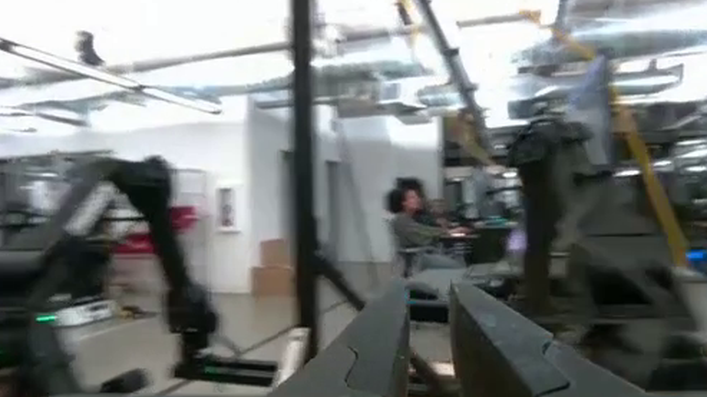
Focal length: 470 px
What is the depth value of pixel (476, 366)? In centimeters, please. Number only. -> 7.8
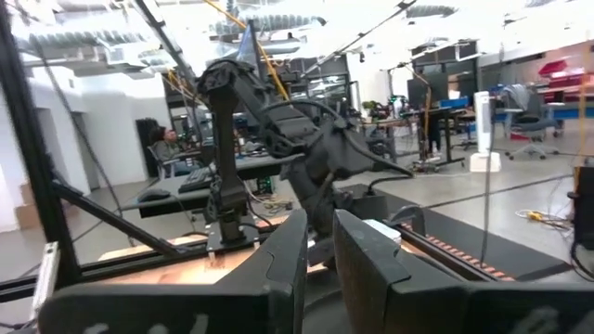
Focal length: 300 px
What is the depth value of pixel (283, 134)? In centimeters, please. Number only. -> 44.4
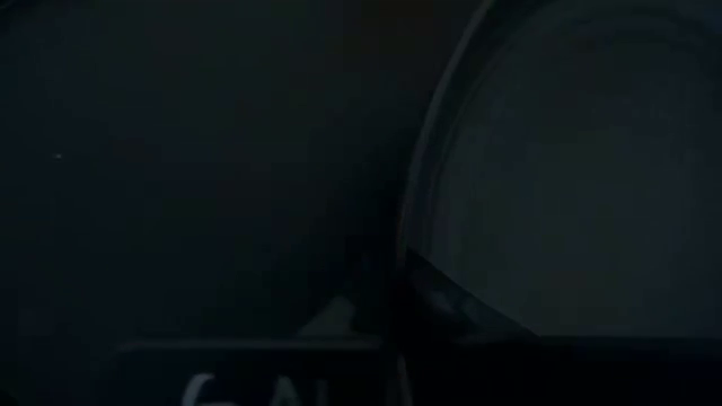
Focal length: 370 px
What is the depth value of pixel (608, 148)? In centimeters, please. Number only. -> 15.1
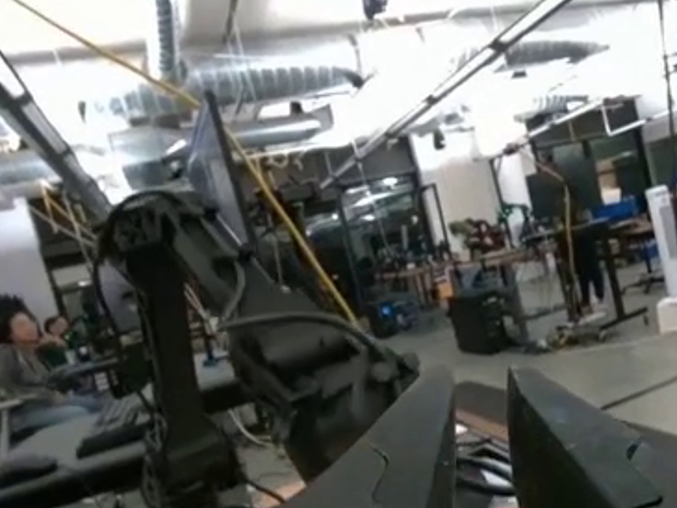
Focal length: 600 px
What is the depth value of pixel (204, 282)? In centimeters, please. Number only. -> 51.8
